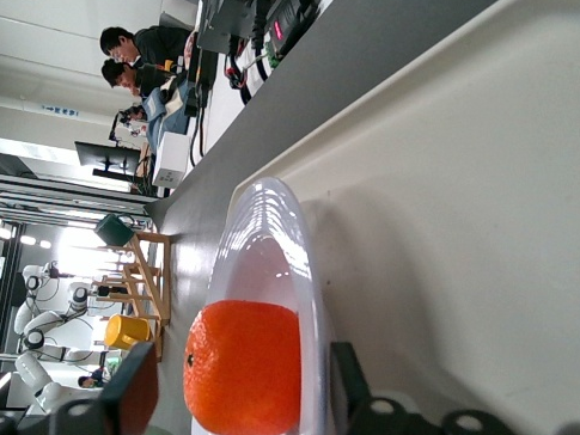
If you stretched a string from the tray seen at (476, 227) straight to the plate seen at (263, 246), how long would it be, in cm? ~15.1 cm.
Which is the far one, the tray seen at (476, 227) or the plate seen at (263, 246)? The plate.
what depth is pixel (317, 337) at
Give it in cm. ~15.3 cm.
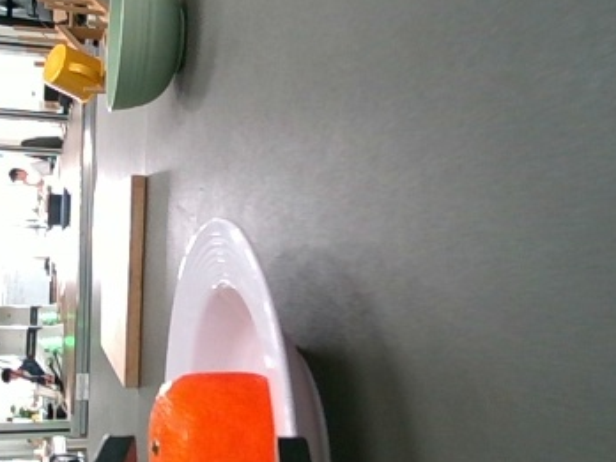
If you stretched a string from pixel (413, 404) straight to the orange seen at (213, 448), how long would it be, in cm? ~9.2 cm.
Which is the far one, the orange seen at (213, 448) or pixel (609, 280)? The orange seen at (213, 448).
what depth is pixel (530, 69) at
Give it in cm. ~17.2 cm.
